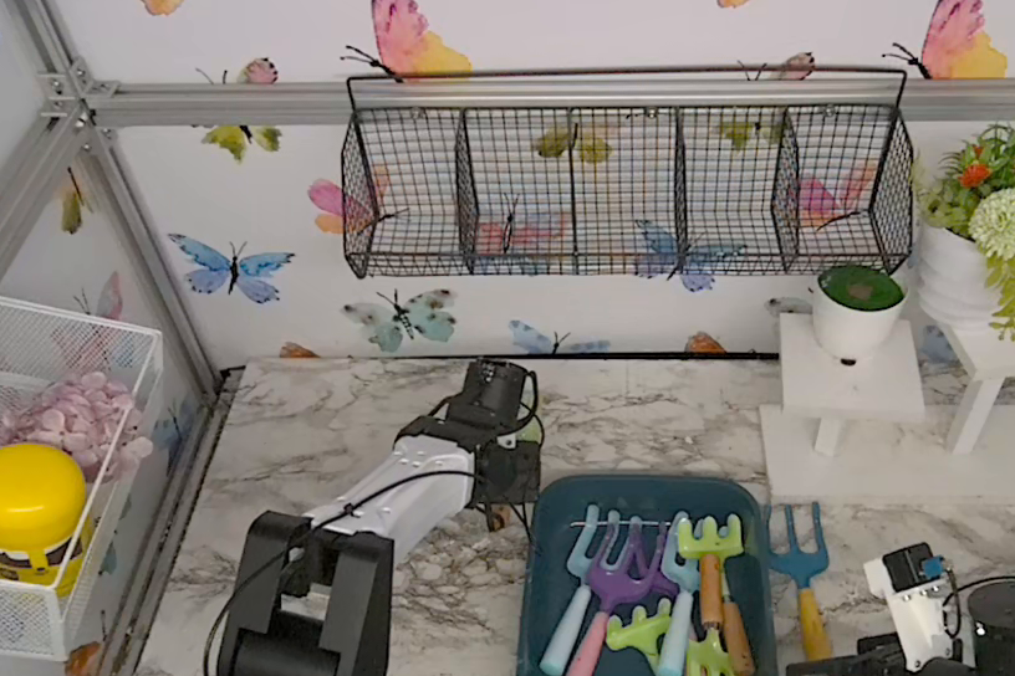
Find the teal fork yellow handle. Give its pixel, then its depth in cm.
(812, 624), 98.4 cm
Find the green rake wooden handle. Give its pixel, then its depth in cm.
(704, 539), 104.5 cm
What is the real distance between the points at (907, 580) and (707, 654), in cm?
28.8
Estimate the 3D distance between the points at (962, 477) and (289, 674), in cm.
82.4
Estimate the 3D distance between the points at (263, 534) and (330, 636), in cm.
7.9
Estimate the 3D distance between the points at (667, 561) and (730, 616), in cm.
9.9
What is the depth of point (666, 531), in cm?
105.9
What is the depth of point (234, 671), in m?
0.592
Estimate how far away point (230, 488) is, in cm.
112.4
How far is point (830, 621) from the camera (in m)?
1.003
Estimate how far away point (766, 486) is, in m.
1.113
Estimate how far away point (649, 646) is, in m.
0.966
